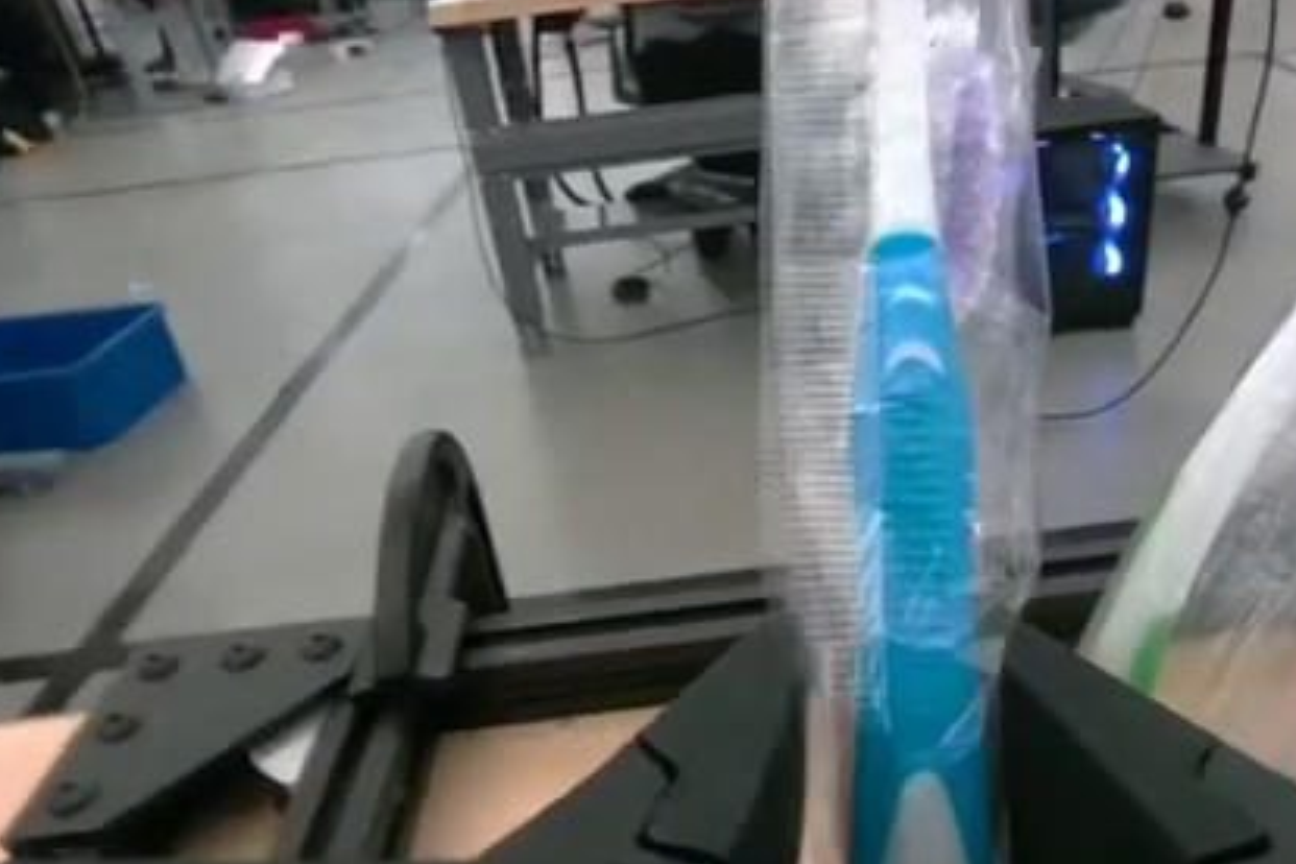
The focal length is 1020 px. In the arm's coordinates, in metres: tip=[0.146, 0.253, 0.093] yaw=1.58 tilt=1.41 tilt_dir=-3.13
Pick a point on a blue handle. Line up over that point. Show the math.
Blue handle: at (906, 430)
Spot straight below the gripper: (881, 647)
Gap right in the picture: about 0.003 m
Gap up in the picture: about -0.001 m
Picture right, in the arm's axes = (cos(yaw), sin(yaw)) = (cos(1.58), sin(1.58)) = (-0.009, 1.000)
Picture up, in the arm's axes = (-sin(yaw), cos(yaw)) = (-1.000, -0.009)
Move = gap right * picture right + gap up * picture up = 0.003 * (-0.009, 1.000) + (-0.001) * (-1.000, -0.009) = (0.001, 0.003) m
Target = tip + move = (0.146, 0.253) + (0.001, 0.003) = (0.147, 0.256) m
Distance to move = sqrt(0.001^2 + 0.003^2) = 0.003 m
Lined up before the move (within 0.02 m)? 0.003 < 0.02, so yes
